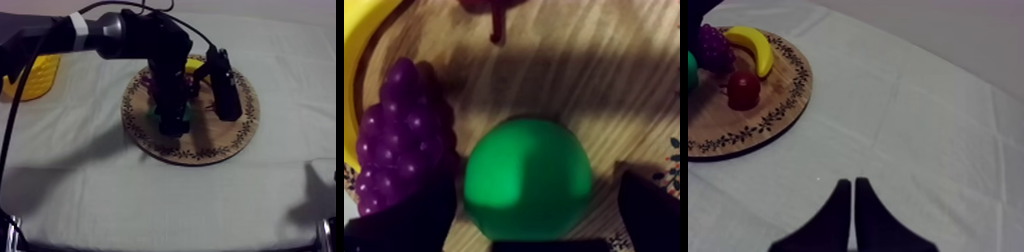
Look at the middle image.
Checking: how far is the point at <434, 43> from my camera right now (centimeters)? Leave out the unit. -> 15.6
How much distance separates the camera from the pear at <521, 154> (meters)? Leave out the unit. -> 0.110
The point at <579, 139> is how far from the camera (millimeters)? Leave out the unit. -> 154
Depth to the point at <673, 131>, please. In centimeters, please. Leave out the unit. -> 13.3
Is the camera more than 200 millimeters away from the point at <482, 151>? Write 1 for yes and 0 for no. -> 0
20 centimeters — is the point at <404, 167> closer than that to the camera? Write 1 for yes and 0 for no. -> 1
